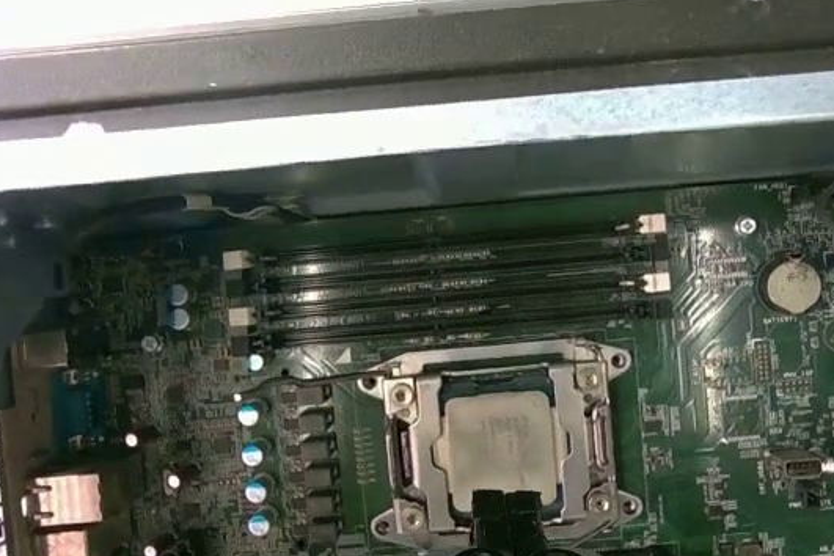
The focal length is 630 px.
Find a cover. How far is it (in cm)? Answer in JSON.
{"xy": [409, 438], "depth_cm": 23.1}
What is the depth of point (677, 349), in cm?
23.5
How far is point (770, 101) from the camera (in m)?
0.086
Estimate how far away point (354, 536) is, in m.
0.236
